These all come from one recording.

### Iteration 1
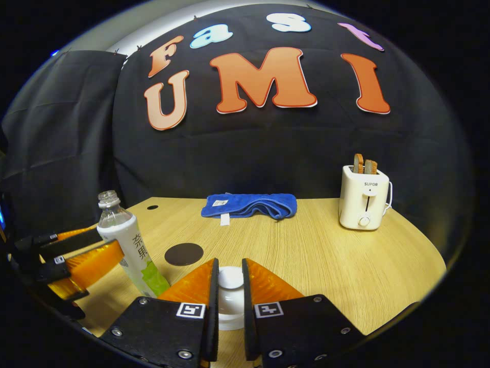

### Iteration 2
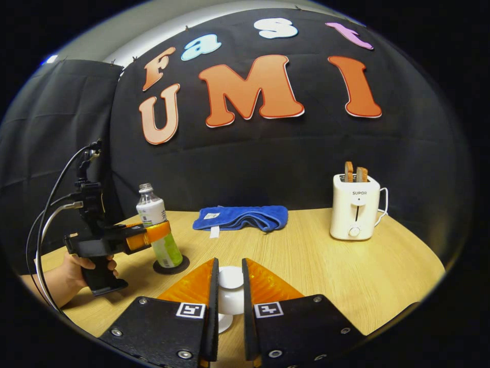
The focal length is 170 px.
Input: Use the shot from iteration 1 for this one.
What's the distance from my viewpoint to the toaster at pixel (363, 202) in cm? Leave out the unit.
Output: 28.6

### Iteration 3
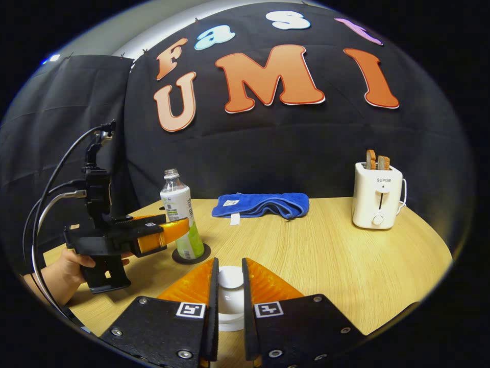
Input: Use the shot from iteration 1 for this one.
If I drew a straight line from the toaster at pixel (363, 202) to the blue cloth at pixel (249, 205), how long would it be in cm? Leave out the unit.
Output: 32.1

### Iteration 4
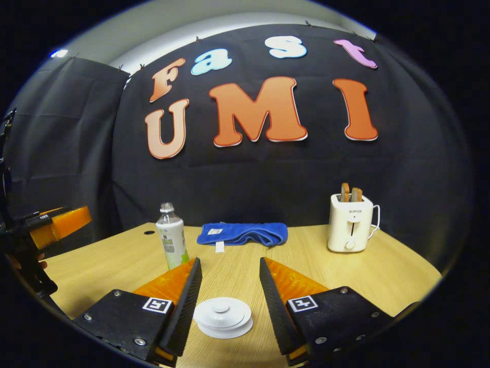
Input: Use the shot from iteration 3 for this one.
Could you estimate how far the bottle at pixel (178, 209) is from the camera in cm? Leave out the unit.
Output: 26.2
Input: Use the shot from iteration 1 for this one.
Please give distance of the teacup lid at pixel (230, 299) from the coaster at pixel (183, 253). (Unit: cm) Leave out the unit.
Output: 26.4
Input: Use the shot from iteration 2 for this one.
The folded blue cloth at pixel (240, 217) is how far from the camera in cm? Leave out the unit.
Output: 47.2
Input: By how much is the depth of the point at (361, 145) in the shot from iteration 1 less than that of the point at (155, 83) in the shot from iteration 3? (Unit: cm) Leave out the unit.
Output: 20.5
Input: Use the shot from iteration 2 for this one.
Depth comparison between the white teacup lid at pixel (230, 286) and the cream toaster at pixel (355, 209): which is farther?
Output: cream toaster
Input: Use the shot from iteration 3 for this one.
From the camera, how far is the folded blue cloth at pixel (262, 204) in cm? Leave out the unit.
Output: 46.2
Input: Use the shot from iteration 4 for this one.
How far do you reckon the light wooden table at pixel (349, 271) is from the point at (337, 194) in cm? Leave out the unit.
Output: 28.2
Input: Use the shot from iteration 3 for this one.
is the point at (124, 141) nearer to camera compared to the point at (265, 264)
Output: No.
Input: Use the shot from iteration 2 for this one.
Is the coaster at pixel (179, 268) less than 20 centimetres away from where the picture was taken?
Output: No.
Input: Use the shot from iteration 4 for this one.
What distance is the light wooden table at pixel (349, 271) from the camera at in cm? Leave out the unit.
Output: 25.1
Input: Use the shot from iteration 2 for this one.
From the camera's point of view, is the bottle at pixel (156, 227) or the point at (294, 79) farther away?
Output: point at (294, 79)
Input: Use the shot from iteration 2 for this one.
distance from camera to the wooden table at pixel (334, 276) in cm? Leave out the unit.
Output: 20.8
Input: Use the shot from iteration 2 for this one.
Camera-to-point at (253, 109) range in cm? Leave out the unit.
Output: 48.1
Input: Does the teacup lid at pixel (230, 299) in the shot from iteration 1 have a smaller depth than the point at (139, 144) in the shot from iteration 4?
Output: Yes.
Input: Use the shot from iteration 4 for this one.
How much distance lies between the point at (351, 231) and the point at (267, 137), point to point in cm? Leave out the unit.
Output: 41.8
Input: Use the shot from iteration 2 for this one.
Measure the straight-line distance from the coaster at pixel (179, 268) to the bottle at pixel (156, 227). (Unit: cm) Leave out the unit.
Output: 12.6
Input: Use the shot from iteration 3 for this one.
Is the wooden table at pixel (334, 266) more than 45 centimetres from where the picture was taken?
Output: No.
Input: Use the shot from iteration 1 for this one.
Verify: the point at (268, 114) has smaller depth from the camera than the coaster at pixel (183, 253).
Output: No.
